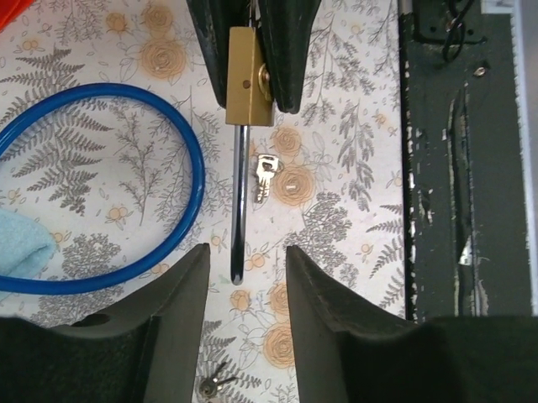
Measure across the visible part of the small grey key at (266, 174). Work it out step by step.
Real span ≈ 4.2 cm
Edge pixels: (263, 200), (269, 155)
Span in pixels = sqrt((269 - 263)^2 + (200 - 155)^2) = 45 px
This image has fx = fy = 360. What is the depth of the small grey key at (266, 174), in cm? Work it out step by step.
Depth = focal length * real span / span in pixels = 360 * 4.2 / 45 = 33.6 cm
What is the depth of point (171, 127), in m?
0.336
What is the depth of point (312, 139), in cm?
34.7
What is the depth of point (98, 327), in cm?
6.7
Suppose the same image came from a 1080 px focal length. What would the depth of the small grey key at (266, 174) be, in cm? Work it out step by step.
Depth = focal length * real span / span in pixels = 1080 * 4.2 / 45 = 100.8 cm
